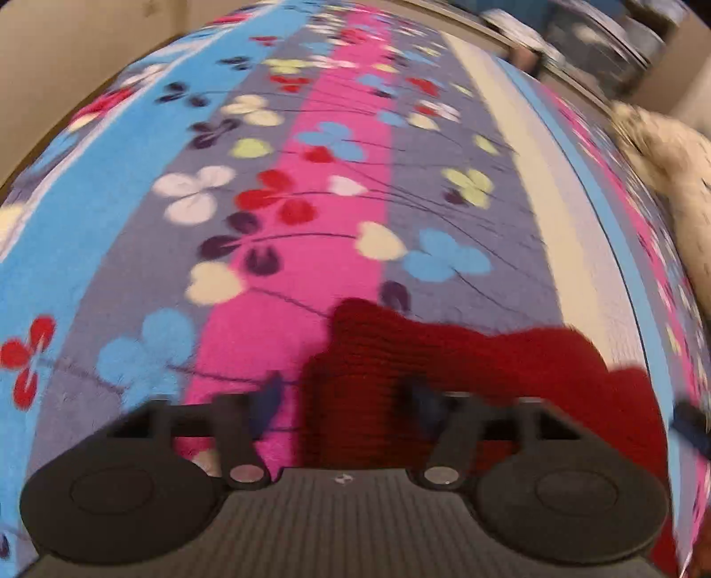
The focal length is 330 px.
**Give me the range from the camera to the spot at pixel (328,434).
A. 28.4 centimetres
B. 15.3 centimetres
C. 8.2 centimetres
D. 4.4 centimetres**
B.

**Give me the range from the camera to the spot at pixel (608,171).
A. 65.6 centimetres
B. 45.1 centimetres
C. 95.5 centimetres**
A.

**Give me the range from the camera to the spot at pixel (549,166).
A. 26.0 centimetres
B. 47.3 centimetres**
B.

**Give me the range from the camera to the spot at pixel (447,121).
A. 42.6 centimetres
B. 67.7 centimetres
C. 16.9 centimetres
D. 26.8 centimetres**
A.

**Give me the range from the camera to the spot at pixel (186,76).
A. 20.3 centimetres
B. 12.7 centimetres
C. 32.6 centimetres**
C.

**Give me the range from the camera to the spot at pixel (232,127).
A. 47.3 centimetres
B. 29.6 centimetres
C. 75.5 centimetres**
B.

